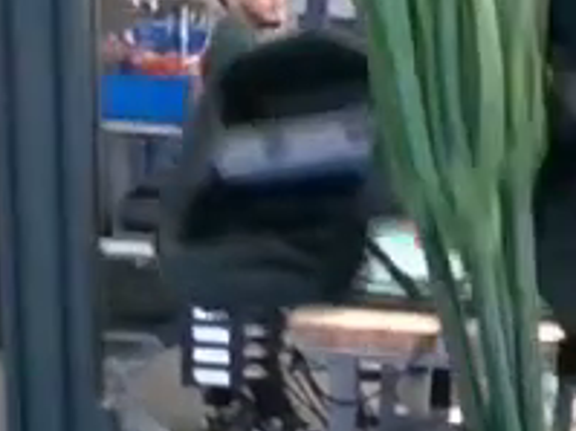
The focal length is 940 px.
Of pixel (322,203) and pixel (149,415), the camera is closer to pixel (322,203).
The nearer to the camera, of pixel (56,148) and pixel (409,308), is pixel (56,148).
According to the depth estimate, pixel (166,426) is 333.3 cm from the camera.
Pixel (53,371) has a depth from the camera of 44.9 cm.
